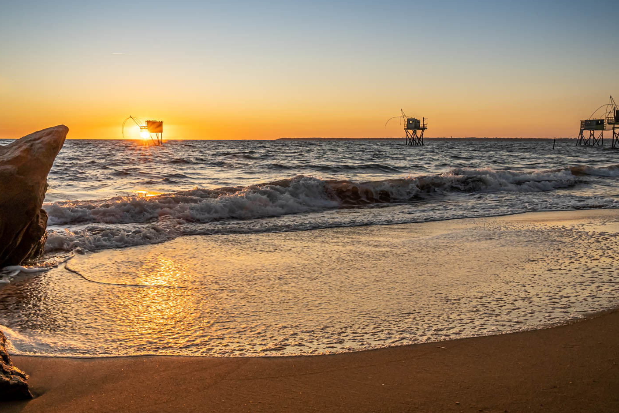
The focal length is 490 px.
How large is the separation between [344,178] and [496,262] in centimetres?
1376

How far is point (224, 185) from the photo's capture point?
17.5 m

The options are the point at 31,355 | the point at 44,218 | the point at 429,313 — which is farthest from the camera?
the point at 44,218

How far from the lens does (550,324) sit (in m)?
3.77

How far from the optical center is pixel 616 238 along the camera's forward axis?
7429 mm

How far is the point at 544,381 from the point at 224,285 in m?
3.23

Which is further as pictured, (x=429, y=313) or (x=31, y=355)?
(x=429, y=313)

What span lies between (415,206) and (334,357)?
9.70 metres

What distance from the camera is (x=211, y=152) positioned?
51616 mm

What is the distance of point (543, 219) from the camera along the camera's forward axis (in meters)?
9.72

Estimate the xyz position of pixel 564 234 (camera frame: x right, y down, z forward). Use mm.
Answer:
(4135, 452, 7853)

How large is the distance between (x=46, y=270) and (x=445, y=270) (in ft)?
15.7

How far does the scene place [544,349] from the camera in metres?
3.31

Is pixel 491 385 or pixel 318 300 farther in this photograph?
pixel 318 300

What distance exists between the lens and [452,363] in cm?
314

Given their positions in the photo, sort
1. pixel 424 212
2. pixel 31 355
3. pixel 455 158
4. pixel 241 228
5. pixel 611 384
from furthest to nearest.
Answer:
1. pixel 455 158
2. pixel 424 212
3. pixel 241 228
4. pixel 31 355
5. pixel 611 384

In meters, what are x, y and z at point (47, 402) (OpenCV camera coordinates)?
(-1.44, 1.07, 2.77)

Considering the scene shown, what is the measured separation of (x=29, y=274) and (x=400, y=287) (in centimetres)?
431

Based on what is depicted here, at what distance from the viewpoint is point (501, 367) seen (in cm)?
305

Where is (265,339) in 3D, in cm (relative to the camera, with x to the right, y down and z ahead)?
(-33, 97, 366)

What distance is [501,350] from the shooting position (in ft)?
10.9

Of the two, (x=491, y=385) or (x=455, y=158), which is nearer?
(x=491, y=385)

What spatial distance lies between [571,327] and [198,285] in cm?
348
